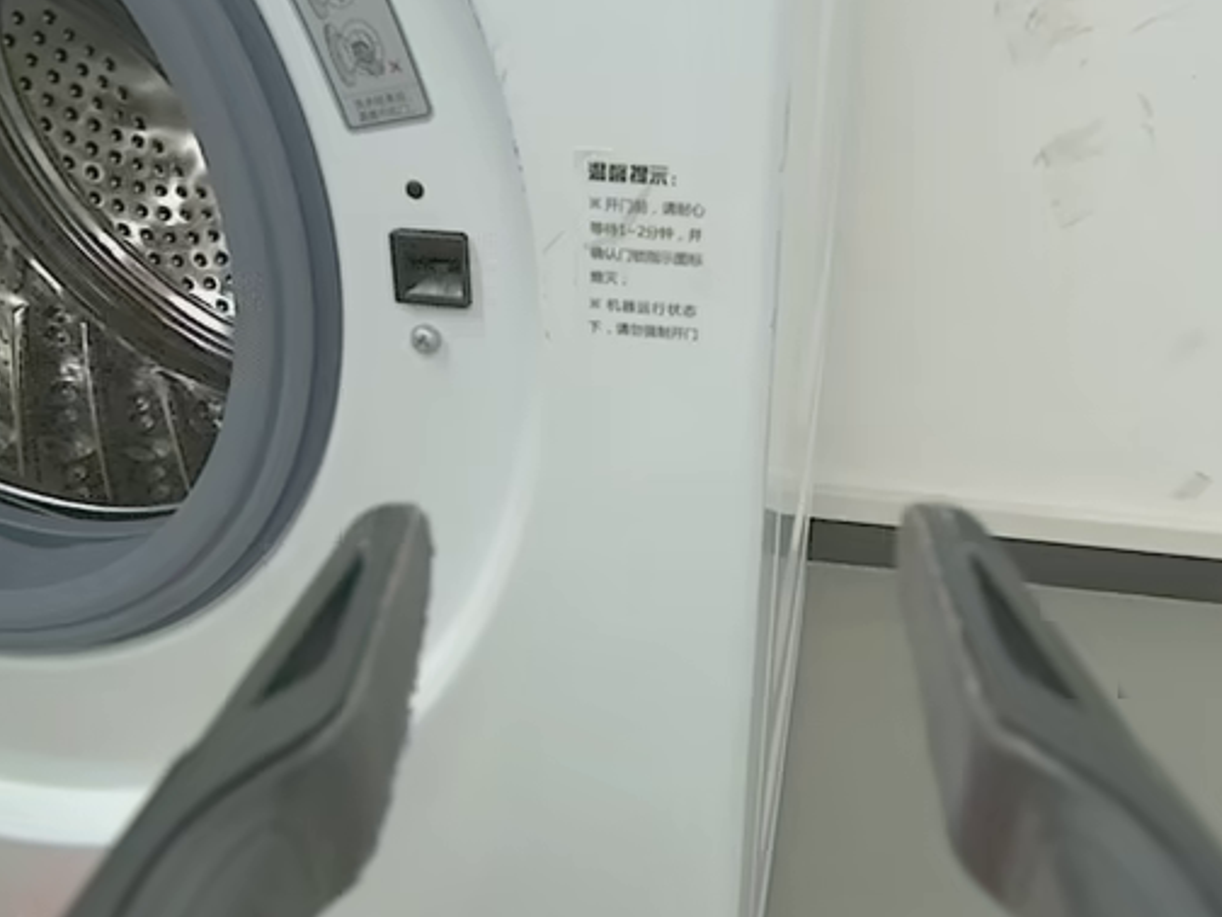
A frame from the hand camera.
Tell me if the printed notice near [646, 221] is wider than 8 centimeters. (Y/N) N.
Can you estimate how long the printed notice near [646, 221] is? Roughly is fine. It's about 5 centimeters long.
